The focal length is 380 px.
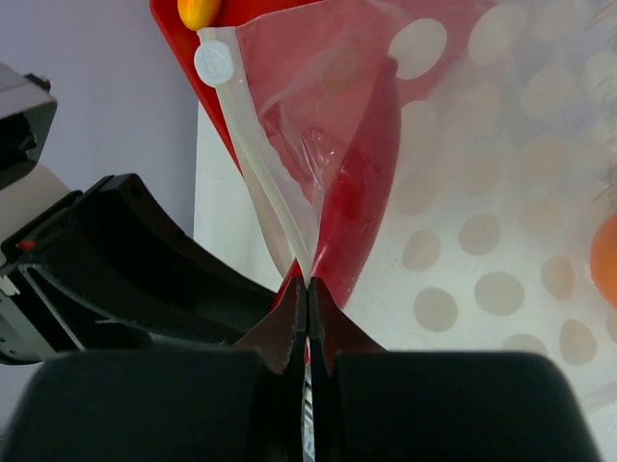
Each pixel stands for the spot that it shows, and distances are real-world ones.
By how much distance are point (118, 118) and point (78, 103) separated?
0.191ft

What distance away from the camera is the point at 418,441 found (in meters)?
0.030

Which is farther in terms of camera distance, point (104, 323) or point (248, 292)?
point (248, 292)

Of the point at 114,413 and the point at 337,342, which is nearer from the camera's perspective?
the point at 114,413

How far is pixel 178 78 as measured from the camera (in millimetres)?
635

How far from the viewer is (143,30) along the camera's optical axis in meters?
0.574

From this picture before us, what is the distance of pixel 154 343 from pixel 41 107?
4.26 inches

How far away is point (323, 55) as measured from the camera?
200 mm

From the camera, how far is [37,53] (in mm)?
507

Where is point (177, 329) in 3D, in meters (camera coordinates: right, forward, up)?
(-0.058, 0.163, -0.041)

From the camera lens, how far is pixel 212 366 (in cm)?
3.4

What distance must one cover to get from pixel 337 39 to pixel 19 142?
0.159 m

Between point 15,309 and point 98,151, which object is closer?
point 15,309

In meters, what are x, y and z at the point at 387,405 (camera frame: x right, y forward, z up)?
(0.006, 0.031, -0.014)

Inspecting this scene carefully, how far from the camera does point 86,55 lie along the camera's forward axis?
1.779 ft

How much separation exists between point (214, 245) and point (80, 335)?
537mm

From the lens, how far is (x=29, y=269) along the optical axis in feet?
0.457

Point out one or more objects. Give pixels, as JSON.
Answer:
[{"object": "bag film", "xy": [371, 192]}]
